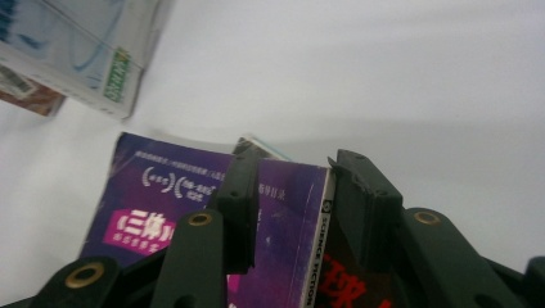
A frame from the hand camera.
The distance between the camera and the surface at (341, 81) comes out to 17.0cm.
The straight-line distance between the surface at (377, 89) and the surface at (469, 185) is 6.8cm.
The range from the camera to the surface at (288, 172) is 12.6cm.
The distance from the surface at (303, 223) to the surface at (88, 148) is 24.8cm.
From the camera's viewpoint, the closer of the surface at (469, 185) and the surface at (377, 89) is the surface at (469, 185).
Judging by eye, the surface at (303, 223) is 10.7cm from the camera.
The depth of the surface at (88, 148) is 26.5cm.
distance from the surface at (309, 121) to the surface at (341, 81) is roughly 3.1cm
